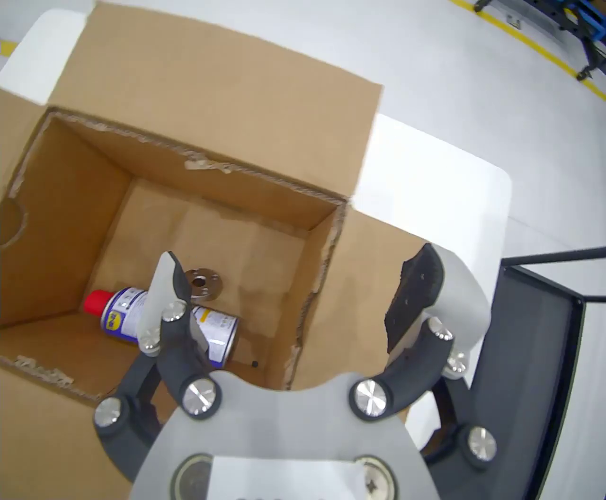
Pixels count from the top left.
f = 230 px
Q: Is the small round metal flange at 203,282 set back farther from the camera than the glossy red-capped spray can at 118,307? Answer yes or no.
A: Yes
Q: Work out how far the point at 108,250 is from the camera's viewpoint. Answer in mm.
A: 325 mm
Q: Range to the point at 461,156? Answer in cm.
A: 41.9 cm
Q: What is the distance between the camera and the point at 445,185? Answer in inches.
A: 16.0 in
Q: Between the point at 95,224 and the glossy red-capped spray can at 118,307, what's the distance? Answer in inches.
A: 4.9 in
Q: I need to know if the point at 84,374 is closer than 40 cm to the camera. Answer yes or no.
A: Yes
